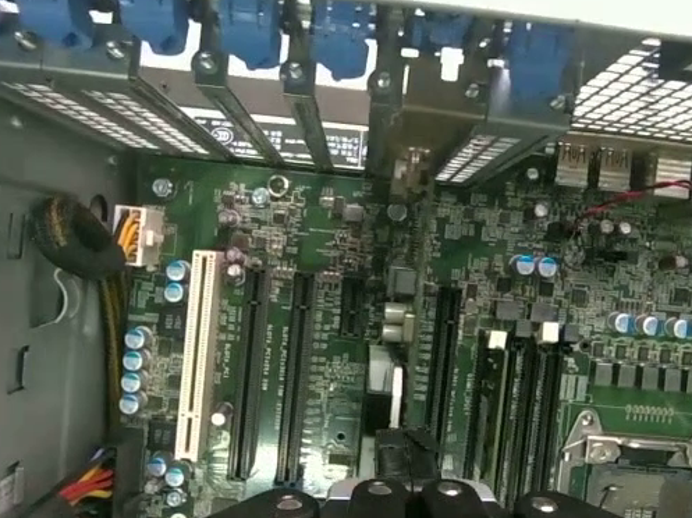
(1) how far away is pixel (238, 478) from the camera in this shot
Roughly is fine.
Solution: Depth: 23cm.
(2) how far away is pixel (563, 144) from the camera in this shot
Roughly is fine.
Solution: Depth: 21cm.
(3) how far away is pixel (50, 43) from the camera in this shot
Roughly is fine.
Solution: Depth: 13cm.
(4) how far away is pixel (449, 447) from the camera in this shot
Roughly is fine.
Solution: Depth: 23cm.
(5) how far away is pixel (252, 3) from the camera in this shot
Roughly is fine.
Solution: Depth: 11cm.
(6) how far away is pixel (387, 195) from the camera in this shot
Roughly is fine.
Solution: Depth: 24cm.
